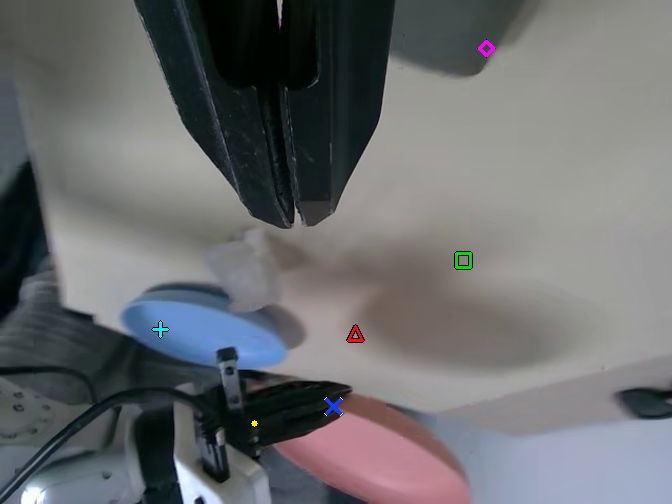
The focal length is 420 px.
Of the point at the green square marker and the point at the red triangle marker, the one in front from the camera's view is the point at the green square marker.
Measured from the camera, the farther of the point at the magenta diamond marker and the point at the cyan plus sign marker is the point at the cyan plus sign marker.
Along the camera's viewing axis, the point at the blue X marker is 0.272m out.
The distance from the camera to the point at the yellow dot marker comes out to 0.254m.
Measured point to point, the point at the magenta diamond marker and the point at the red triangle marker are 0.336m apart.
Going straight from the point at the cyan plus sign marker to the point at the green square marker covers 0.394m.
